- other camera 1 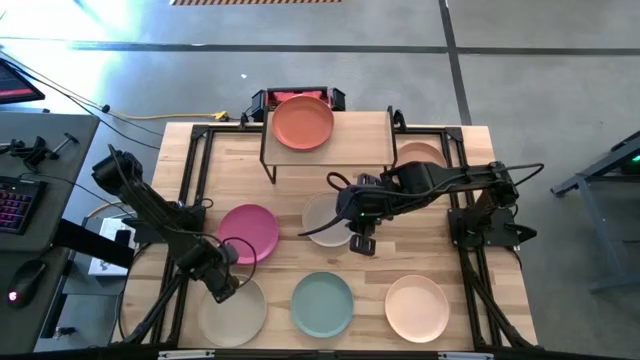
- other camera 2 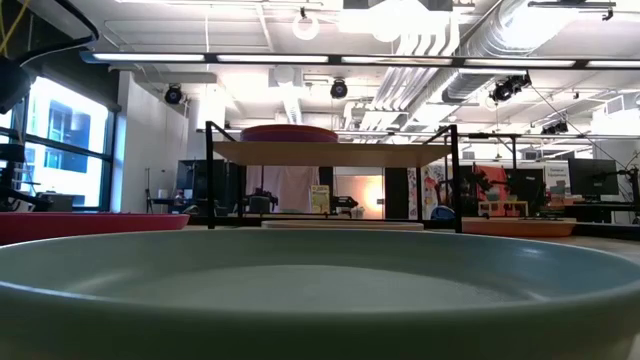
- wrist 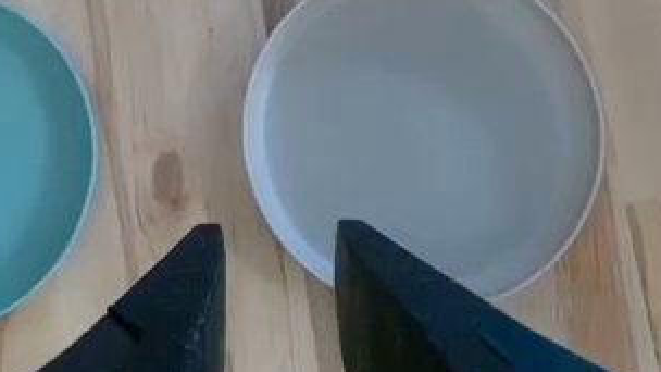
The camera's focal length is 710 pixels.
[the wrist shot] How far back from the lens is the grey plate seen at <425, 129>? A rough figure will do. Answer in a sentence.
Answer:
It's roughly 0.40 m from the lens.
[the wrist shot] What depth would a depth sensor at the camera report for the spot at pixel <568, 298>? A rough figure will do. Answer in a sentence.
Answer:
Its depth is about 0.40 m.
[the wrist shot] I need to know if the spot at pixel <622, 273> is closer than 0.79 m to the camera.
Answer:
Yes.
